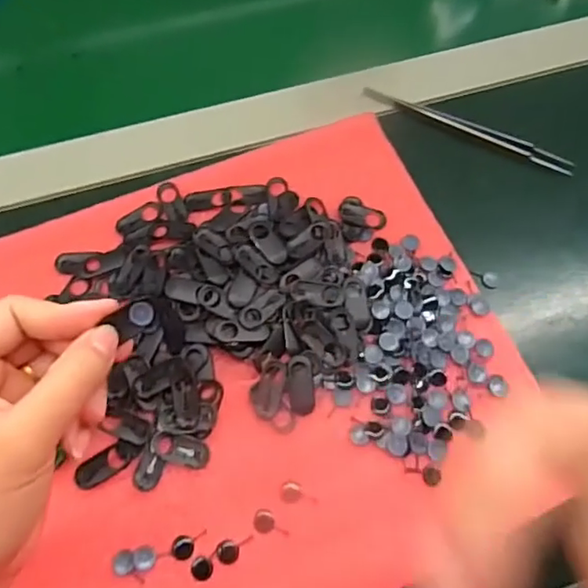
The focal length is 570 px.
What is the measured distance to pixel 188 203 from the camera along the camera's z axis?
368 mm

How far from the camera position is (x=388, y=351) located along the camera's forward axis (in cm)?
34.3

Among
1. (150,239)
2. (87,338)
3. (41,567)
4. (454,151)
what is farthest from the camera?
(454,151)

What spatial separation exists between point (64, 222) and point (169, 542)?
0.197 m

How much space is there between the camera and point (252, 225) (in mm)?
357

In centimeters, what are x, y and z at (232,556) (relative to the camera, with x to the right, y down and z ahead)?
(-3.2, 13.0, 31.5)

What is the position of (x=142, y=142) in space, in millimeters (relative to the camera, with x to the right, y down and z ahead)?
(-109, -110, 392)

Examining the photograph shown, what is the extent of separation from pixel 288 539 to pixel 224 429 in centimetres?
6.4

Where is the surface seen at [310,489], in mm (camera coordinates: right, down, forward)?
(7, 100, 324)

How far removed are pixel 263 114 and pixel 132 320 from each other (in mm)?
220

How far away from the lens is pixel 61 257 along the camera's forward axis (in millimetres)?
350

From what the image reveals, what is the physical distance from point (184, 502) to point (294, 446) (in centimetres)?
6.4

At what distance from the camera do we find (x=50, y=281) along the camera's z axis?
345 millimetres

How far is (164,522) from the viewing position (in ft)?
1.037

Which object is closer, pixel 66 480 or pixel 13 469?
pixel 13 469

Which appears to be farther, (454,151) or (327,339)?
(454,151)

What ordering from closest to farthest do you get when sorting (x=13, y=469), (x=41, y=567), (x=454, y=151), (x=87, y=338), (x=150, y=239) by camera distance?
(x=13, y=469), (x=87, y=338), (x=41, y=567), (x=150, y=239), (x=454, y=151)

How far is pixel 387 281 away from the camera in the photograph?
0.357 metres

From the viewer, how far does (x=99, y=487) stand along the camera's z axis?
32.0cm

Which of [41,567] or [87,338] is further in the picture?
[41,567]

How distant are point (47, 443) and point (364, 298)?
194 millimetres

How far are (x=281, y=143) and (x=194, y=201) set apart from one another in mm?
72

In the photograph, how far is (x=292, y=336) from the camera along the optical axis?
341 mm
